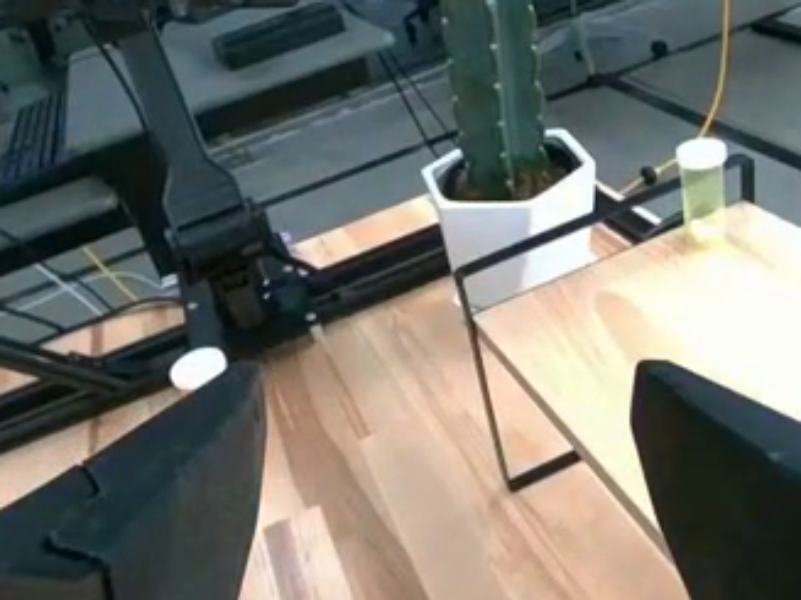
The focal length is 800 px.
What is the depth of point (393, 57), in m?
1.098
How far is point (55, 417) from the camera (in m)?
0.738
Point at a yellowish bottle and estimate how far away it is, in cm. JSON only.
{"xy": [704, 150], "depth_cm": 45.5}
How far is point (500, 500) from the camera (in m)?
0.542
